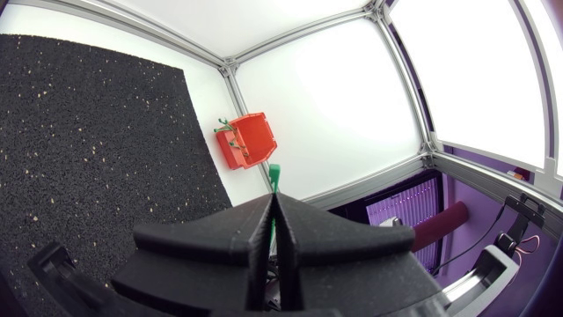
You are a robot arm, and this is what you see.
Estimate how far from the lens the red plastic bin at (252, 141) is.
about 77.3 cm
